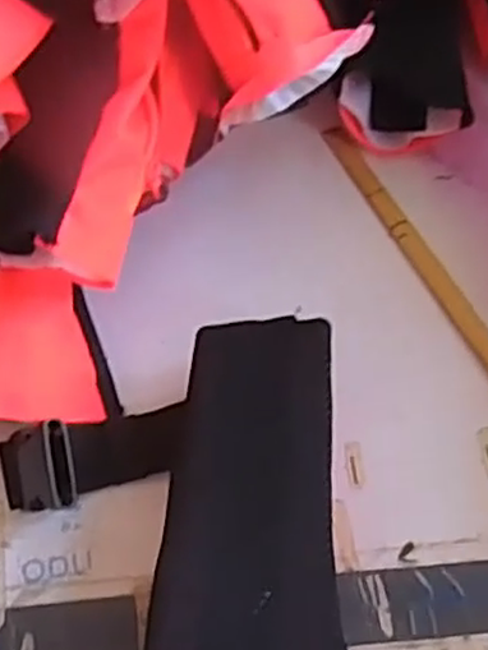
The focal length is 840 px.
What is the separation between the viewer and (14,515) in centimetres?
46.4

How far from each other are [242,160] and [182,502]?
26.9 cm

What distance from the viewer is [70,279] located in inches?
19.22

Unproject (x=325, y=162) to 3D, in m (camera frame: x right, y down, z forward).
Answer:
(0.056, -0.113, 0.598)

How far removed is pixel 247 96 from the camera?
49.6 centimetres

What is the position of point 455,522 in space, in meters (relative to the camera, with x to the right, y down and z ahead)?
(0.121, 0.114, 0.482)

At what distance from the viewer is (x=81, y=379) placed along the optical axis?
0.49 meters

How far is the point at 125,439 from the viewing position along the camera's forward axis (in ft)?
1.57

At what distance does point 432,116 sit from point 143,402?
0.28m

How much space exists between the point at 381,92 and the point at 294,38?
0.13 m

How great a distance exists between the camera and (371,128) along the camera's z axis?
0.60 m

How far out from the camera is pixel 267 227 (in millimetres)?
577

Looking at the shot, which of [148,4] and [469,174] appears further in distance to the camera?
[469,174]

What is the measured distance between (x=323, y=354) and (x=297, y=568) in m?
0.12

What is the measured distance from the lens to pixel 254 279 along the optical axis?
1.838ft

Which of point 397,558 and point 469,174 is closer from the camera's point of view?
point 397,558

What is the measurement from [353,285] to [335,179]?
8.5 cm

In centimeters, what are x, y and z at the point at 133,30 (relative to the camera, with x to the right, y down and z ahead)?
(-6.4, -16.9, 49.3)

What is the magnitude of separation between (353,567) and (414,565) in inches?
1.36

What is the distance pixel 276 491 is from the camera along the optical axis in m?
0.43
